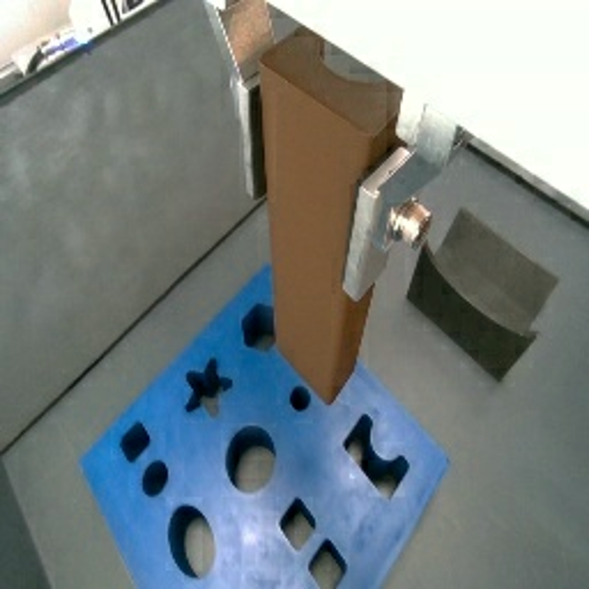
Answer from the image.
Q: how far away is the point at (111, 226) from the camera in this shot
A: 40.5 cm
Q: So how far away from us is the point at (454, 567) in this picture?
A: 31.3 cm
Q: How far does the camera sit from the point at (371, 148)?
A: 11.0 cm
